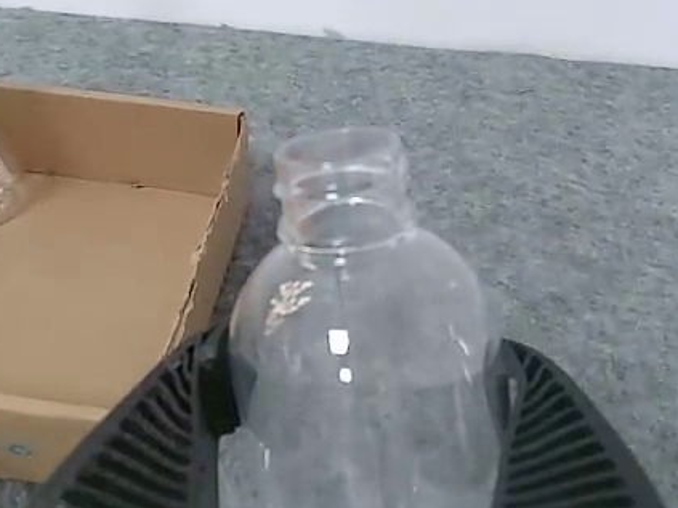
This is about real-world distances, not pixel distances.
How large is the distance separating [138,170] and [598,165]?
0.242m

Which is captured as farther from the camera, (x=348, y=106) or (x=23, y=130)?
(x=348, y=106)

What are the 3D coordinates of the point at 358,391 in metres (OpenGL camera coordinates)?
(0.003, -0.022, -0.116)

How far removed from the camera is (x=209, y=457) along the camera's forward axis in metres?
0.105

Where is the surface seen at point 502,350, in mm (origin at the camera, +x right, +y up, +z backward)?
(27, -16, -120)

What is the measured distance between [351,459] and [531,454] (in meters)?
0.034

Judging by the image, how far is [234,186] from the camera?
321 millimetres

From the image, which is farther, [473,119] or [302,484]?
[473,119]

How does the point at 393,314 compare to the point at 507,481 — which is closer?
the point at 507,481

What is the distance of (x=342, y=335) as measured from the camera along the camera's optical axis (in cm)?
11.5

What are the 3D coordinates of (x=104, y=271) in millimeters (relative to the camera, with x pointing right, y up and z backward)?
(-103, -7, -327)

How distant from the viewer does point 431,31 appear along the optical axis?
1.501 feet

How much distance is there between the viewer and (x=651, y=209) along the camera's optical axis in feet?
1.206

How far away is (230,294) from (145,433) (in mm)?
222

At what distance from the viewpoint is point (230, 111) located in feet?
1.048

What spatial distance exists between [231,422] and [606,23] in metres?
0.409

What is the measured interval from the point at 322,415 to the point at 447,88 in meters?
0.342

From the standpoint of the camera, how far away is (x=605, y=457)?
0.302 feet

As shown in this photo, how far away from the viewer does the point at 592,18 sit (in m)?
0.440

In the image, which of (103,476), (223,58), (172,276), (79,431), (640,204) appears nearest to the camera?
(103,476)

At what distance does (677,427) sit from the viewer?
0.287 m

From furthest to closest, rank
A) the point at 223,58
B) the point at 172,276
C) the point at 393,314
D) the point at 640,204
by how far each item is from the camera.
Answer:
the point at 223,58 → the point at 640,204 → the point at 172,276 → the point at 393,314

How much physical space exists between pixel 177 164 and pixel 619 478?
291mm
